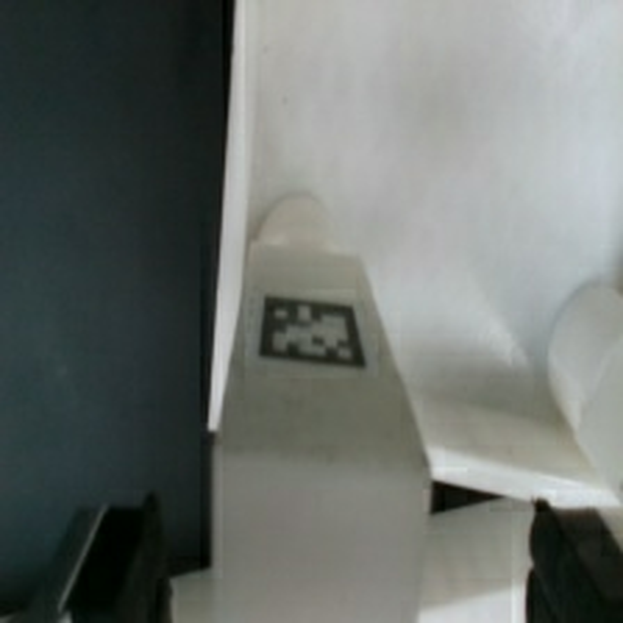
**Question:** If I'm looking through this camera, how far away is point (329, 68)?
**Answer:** 5.7 in

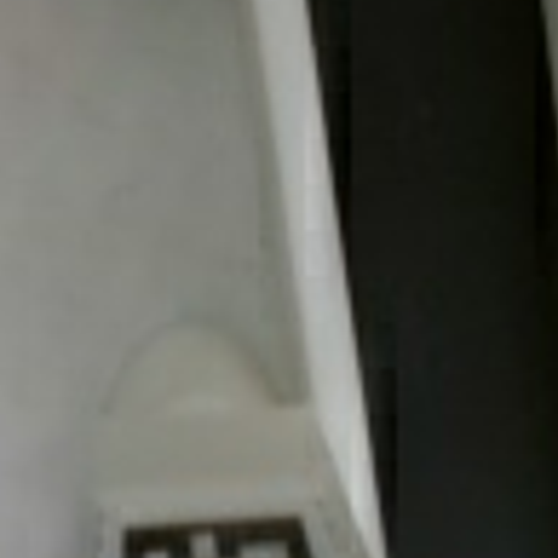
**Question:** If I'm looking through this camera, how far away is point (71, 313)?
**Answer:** 5.6 in

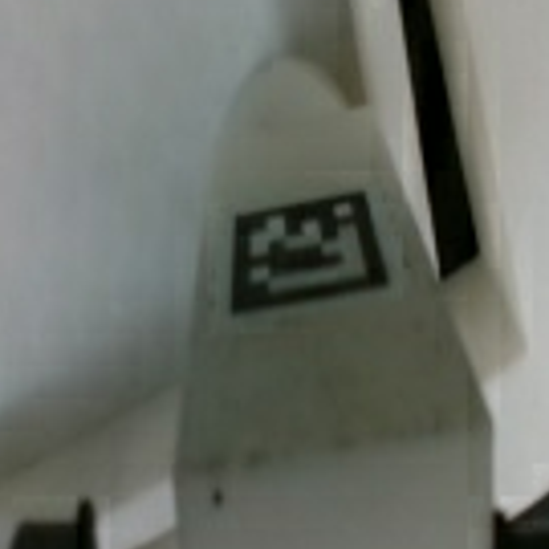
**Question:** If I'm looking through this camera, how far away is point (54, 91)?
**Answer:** 5.6 in

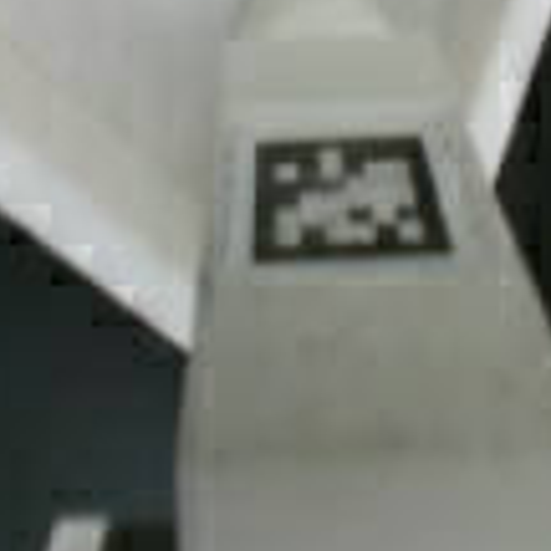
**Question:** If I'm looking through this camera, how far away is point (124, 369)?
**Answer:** 6.4 in

